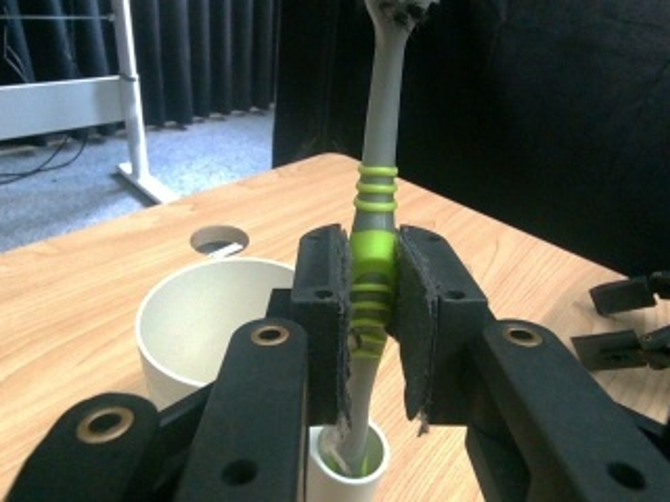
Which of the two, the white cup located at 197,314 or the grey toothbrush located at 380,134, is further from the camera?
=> the white cup
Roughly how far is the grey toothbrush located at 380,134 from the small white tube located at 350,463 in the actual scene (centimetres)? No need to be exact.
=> 8cm
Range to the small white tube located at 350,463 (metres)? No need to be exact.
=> 0.11m
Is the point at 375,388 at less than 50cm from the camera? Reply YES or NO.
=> YES
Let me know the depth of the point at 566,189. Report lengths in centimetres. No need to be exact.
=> 116cm
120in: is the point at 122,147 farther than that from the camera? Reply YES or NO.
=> NO
